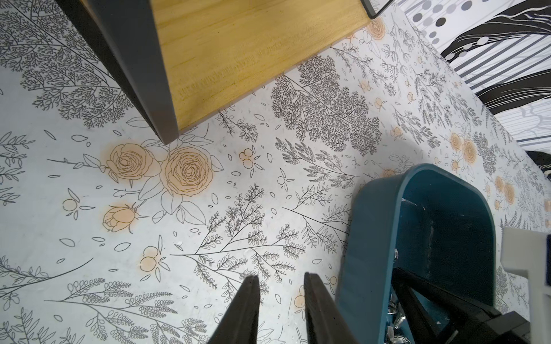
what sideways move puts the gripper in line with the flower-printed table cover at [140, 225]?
10.3 cm left

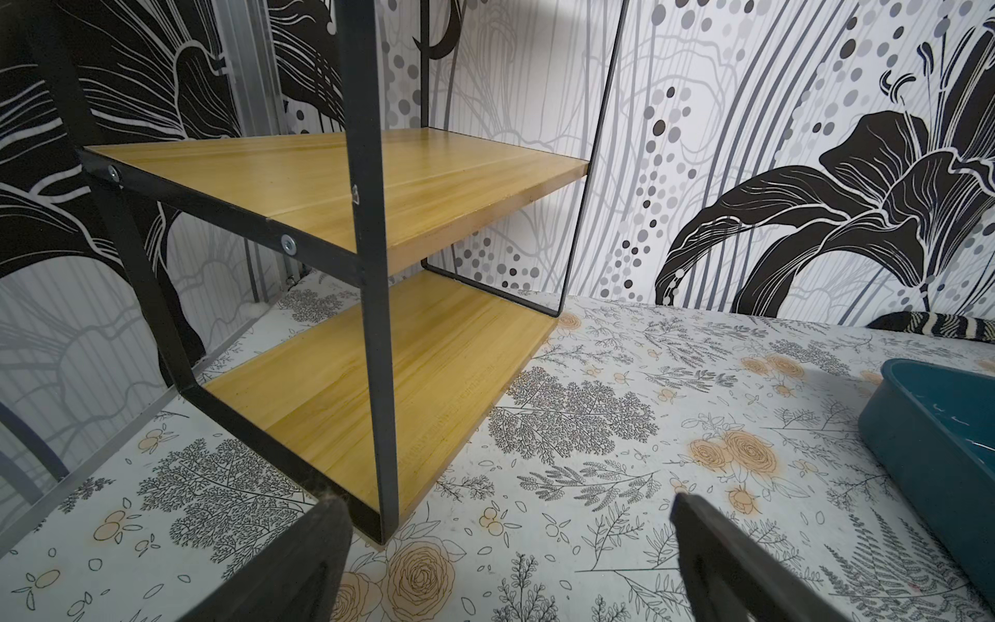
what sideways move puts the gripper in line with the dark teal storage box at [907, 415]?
32.6 cm right

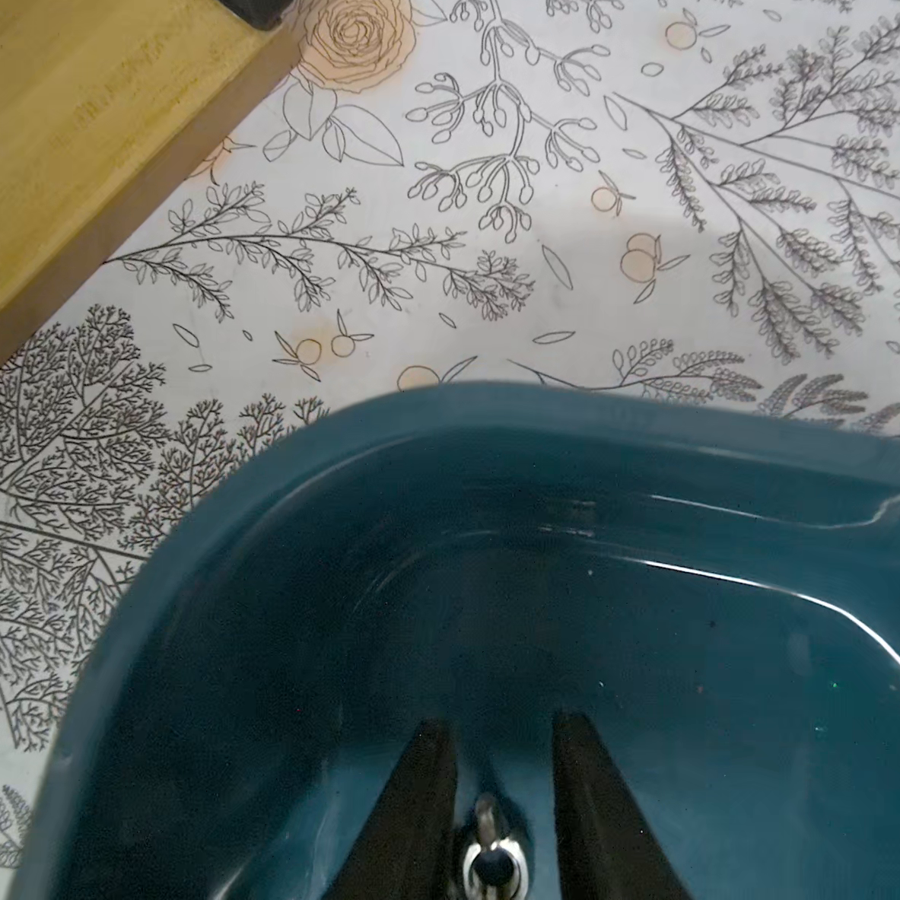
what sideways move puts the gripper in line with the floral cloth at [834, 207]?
9.0 cm right

